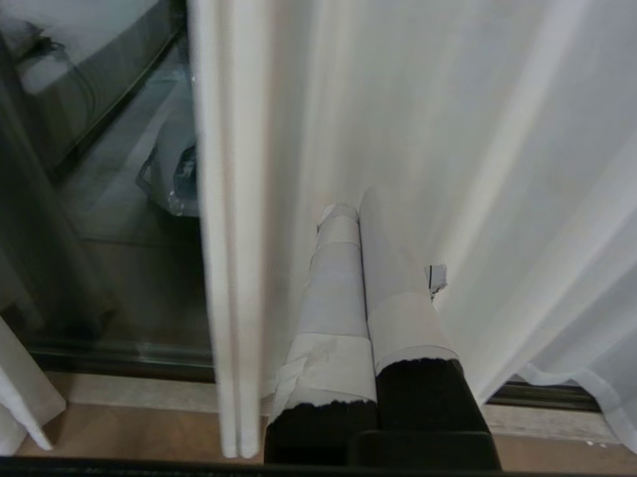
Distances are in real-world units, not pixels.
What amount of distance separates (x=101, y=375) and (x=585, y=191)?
115.9 cm

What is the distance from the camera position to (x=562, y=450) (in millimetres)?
1030

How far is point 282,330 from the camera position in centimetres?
81.4

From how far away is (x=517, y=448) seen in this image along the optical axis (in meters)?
1.030

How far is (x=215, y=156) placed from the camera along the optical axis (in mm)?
447

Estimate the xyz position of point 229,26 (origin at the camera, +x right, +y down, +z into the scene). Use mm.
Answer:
(-72, -171, 346)

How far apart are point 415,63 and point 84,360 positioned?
111.7 cm

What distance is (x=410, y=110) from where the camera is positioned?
45.8 centimetres

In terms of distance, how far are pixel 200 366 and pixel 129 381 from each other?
0.190 m

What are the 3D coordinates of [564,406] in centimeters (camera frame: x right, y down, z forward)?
(63.7, 43.6, 109.3)

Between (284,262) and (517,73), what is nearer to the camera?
(517,73)

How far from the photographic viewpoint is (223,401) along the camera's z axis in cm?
79.7

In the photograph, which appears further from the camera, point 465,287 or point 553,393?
point 553,393

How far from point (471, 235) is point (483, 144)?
11.8 centimetres

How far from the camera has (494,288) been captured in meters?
0.672

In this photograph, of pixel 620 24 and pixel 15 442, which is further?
pixel 15 442

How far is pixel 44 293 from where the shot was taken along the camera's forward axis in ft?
3.344

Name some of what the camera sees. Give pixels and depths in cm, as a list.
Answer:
- wooden floor [129,431]: 101.6 cm
- pale sill [115,391]: 109.4 cm
